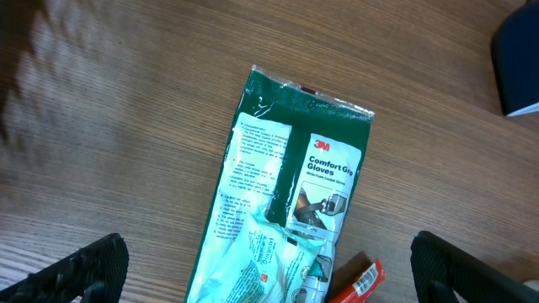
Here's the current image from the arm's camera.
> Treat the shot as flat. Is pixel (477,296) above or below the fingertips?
below
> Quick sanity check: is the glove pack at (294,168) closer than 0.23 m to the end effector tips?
yes
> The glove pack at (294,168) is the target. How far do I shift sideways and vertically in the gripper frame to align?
right: 0.023 m, down: 0.055 m
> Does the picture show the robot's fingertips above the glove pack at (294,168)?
no
